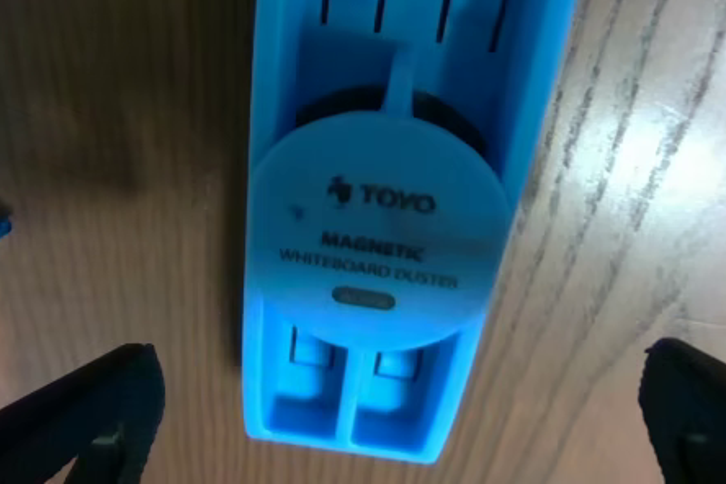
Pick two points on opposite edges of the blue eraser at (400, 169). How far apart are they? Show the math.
True size: about 5.0 cm
Endpoints: (251, 156), (524, 180)
Size in the image = sqrt((524 - 251)^2 + (180 - 156)^2) = 274 px
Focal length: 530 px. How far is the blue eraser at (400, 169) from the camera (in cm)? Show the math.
Depth = focal length * true size / size in the image = 530 * 5.0 / 274 = 9.7 cm
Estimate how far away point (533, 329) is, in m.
0.14
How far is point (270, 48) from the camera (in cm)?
9.2
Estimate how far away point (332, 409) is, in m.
0.14
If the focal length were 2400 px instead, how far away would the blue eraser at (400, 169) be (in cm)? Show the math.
Depth = focal length * true size / size in the image = 2400 * 5.0 / 274 = 43.8 cm
